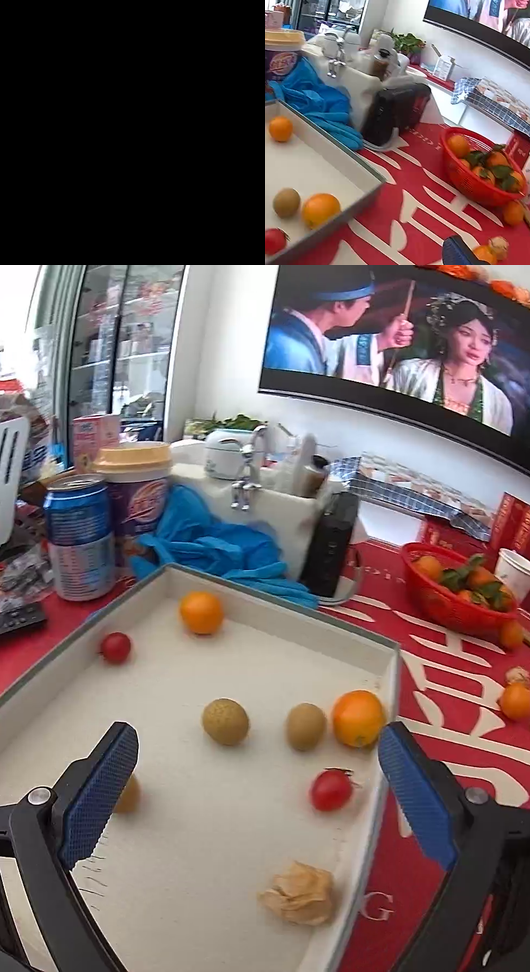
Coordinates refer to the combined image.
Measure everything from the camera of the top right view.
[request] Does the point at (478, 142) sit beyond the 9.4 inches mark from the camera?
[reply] yes
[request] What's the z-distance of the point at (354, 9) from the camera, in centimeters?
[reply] Approximately 191.1 centimeters.
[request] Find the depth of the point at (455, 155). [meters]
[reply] About 0.327 meters from the camera.
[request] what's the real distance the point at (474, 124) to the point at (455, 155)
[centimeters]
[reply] Around 138.4 centimeters.
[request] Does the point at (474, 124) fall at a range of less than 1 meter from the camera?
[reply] no
